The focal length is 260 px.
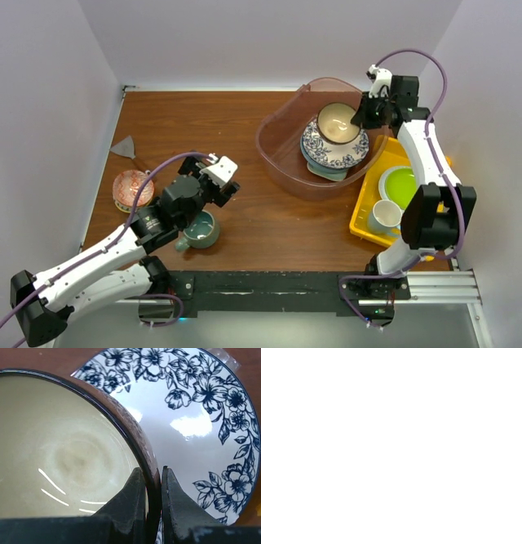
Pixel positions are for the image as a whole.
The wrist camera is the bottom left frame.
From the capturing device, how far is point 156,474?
5.00 inches

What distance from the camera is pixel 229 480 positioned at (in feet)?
0.775

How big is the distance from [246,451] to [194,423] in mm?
57

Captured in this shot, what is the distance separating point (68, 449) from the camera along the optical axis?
0.180m

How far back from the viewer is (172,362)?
0.252 m

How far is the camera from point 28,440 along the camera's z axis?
17.6 cm

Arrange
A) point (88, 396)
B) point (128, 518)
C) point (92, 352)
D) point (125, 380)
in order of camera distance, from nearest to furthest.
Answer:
point (128, 518) < point (88, 396) < point (125, 380) < point (92, 352)

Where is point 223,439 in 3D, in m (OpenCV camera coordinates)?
(0.089, -0.007, 0.240)

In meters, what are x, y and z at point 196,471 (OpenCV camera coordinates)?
(0.065, 0.024, 0.252)

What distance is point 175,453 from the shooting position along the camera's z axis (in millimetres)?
258

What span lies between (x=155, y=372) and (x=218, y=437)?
0.090 m

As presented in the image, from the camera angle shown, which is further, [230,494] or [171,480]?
[230,494]

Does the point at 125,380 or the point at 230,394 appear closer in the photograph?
the point at 230,394

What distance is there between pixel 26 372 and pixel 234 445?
184mm

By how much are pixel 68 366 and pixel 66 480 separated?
0.232 m

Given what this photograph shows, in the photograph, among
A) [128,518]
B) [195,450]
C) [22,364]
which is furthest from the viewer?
[22,364]

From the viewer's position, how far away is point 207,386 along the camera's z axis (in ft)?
0.798

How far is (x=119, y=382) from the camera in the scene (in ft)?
0.904

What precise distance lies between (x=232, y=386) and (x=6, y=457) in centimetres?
19.0

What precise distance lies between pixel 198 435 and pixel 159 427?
4.0 cm

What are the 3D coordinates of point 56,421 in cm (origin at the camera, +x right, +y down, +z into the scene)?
(-4.6, -1.6, 16.9)

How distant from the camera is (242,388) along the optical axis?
220 millimetres

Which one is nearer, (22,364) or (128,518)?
(128,518)
